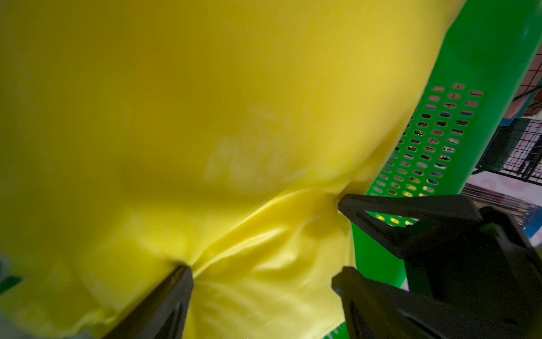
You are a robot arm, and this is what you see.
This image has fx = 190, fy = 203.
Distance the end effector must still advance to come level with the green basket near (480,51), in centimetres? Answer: Around 9.6 centimetres
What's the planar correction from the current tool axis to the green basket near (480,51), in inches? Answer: 6.2 inches to the right; 3.8 inches up
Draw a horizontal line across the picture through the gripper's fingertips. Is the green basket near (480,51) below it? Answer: No
